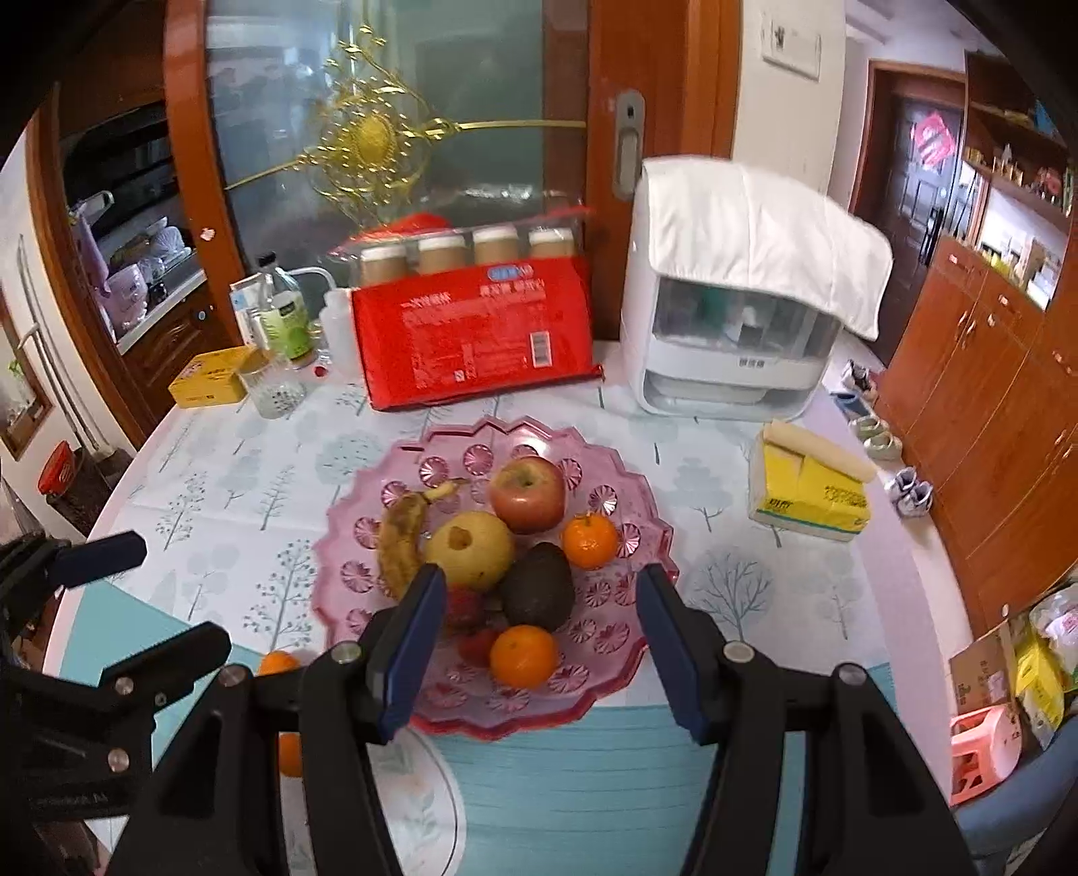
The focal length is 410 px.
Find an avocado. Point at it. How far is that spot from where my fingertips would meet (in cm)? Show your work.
Where the fingertips would meet: pixel (544, 577), depth ≈ 12.9 cm
Avocado: pixel (537, 585), depth ≈ 28.6 cm
Forward = object depth - fingertip depth = 28.6 - 12.9 = 15.7 cm
Right of the fingertips ≈ -0.4 cm
Down from the fingertips ≈ 5.0 cm
Distance = √(forward² + right² + down²) = √(15.7² + (-0.4)² + 5.0²) = 16.5 cm
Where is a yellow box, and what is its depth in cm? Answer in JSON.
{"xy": [207, 381], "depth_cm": 49.9}
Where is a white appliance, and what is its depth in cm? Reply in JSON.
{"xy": [746, 271], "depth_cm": 31.2}
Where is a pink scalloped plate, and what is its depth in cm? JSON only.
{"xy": [600, 643], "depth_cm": 27.0}
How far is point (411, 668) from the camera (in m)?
0.081
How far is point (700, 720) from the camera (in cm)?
6.3
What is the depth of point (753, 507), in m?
0.380
